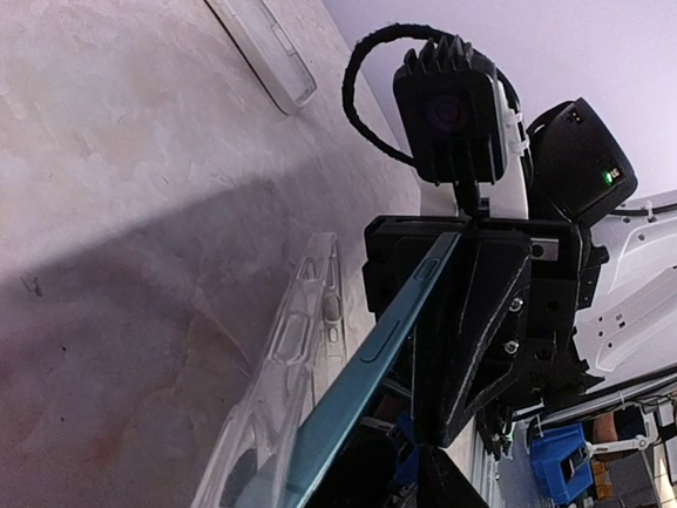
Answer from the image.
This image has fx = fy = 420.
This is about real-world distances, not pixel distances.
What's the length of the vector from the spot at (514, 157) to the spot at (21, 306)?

Around 7.2 inches

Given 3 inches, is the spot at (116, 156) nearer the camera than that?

No

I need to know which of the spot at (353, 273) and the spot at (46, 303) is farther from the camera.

The spot at (353, 273)

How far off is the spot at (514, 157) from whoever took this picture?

Around 6.4 inches

